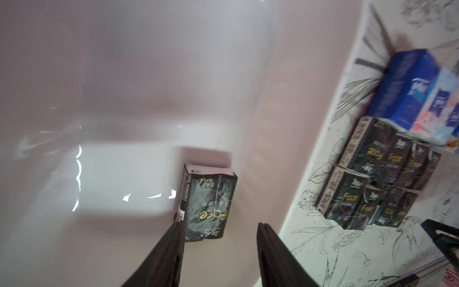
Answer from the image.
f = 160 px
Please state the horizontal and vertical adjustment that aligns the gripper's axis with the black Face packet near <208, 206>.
left by 1.2 cm and down by 2.1 cm
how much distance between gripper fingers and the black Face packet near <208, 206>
4.5 cm
